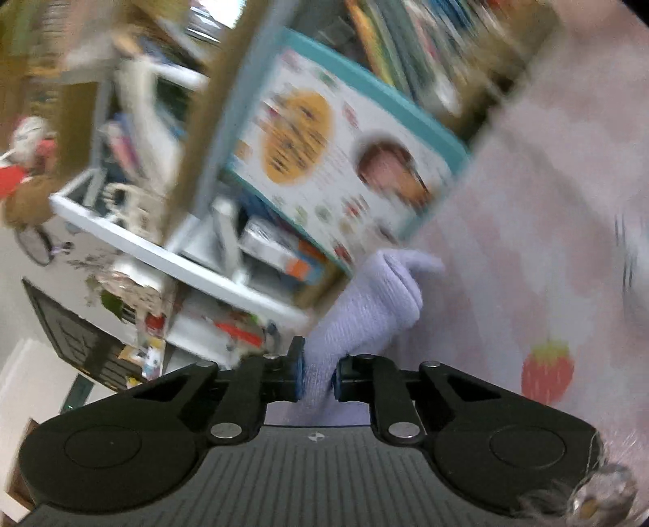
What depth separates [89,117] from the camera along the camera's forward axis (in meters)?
0.427

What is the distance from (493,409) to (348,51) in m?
0.433

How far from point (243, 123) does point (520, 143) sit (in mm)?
354

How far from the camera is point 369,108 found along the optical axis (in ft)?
1.013

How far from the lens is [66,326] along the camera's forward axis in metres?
1.510

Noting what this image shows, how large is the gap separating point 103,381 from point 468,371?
2.797m

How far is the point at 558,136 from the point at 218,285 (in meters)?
0.534

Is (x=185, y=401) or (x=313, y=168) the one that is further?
(x=313, y=168)

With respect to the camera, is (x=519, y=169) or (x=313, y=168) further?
(x=313, y=168)

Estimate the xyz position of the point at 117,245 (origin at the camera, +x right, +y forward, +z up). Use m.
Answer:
(-0.381, 0.494, 0.048)

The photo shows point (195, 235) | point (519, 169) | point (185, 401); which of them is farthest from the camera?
point (195, 235)

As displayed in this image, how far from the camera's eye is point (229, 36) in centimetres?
27.0

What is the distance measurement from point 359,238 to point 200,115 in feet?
0.910

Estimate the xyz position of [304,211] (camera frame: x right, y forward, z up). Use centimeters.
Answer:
(-1.5, 42.8, 8.5)

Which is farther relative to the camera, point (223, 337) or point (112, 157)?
point (223, 337)

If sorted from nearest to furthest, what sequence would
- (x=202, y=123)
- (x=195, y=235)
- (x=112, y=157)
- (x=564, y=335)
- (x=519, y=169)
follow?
1. (x=564, y=335)
2. (x=519, y=169)
3. (x=202, y=123)
4. (x=112, y=157)
5. (x=195, y=235)

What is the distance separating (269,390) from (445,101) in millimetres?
355

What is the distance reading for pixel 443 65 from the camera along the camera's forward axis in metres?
0.310

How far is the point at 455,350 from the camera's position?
0.215 metres

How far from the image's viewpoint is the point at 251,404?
0.066 meters

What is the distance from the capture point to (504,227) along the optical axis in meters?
0.214

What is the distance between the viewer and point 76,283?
1.178 m

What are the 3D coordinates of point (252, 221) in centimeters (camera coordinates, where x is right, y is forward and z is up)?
(-11.4, 54.3, 9.0)
